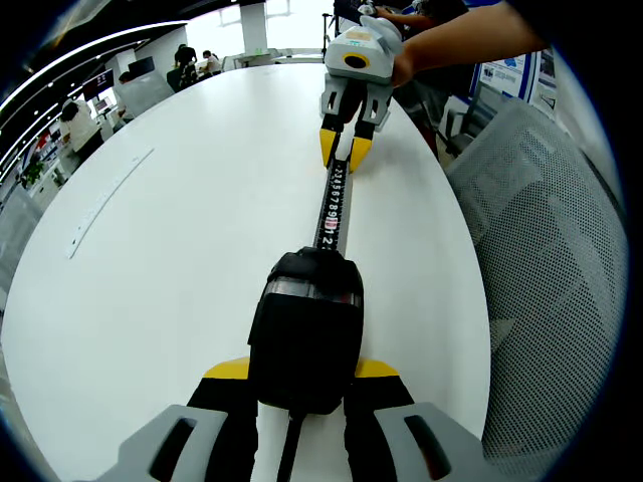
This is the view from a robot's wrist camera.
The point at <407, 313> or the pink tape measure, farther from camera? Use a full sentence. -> I don't see any pink tape measure in this image.
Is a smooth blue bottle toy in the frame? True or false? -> False
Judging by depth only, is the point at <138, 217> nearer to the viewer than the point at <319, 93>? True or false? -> True
